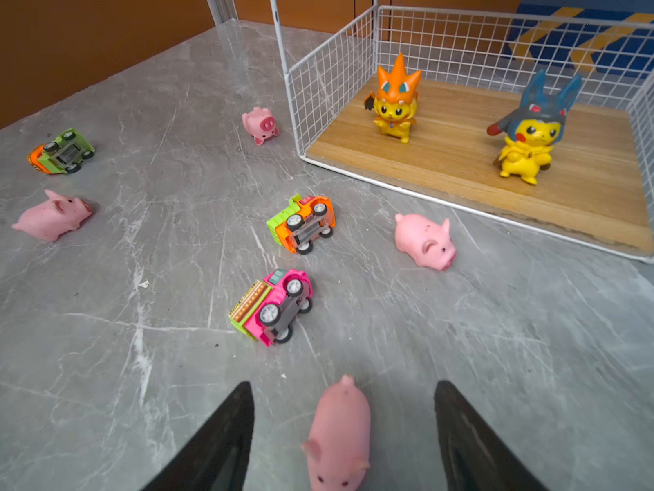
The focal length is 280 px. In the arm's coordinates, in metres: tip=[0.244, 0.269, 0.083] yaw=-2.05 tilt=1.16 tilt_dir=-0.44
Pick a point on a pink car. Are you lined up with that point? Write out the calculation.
Pink car: pixel (278, 297)
Where the gripper would land if it went straight down: (349, 420)
Gap right in the image: about -0.043 m
Gap up in the image: about 0.062 m
Image right, in the arm's axes = (cos(yaw), sin(yaw)) = (cos(-2.05), sin(-2.05)) = (-0.461, -0.887)
Image up, in the arm's axes = (-sin(yaw), cos(yaw)) = (0.887, -0.461)
Move = gap right * image right + gap up * image up = -0.043 * (-0.461, -0.887) + 0.062 * (0.887, -0.461) = (0.075, 0.010) m
New position = tip + move = (0.244, 0.269) + (0.075, 0.010) = (0.319, 0.279) m
Length of the move = sqrt(0.075^2 + 0.010^2) = 0.076 m
Lined up (within 0.02 m)? 0.076 >= 0.02, so no
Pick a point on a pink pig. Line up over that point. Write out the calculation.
Pink pig: pixel (335, 449)
Where the gripper would land if it went straight down: (349, 420)
Gap right in the image: about -0.007 m
Gap up in the image: about -0.010 m
Image right, in the arm's axes = (cos(yaw), sin(yaw)) = (cos(-2.05), sin(-2.05)) = (-0.461, -0.887)
Image up, in the arm's axes = (-sin(yaw), cos(yaw)) = (0.887, -0.461)
Move = gap right * image right + gap up * image up = -0.007 * (-0.461, -0.887) + (-0.010) * (0.887, -0.461) = (-0.006, 0.011) m
New position = tip + move = (0.244, 0.269) + (-0.006, 0.011) = (0.238, 0.280) m
Length of the move = sqrt((-0.006)^2 + 0.011^2) = 0.013 m
Lined up before the move (within 0.02 m)? 0.013 < 0.02, so yes
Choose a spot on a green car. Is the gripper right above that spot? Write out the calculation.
Green car: pixel (57, 157)
Where the gripper would land if it went straight down: (349, 420)
Gap right in the image: about -0.312 m
Gap up in the image: about 0.231 m
Image right, in the arm's axes = (cos(yaw), sin(yaw)) = (cos(-2.05), sin(-2.05)) = (-0.461, -0.887)
Image up, in the arm's axes = (-sin(yaw), cos(yaw)) = (0.887, -0.461)
Move = gap right * image right + gap up * image up = -0.312 * (-0.461, -0.887) + 0.231 * (0.887, -0.461) = (0.349, 0.170) m
New position = tip + move = (0.244, 0.269) + (0.349, 0.170) = (0.593, 0.439) m
Length of the move = sqrt(0.349^2 + 0.170^2) = 0.388 m
Lined up (within 0.02 m)? 0.388 >= 0.02, so no
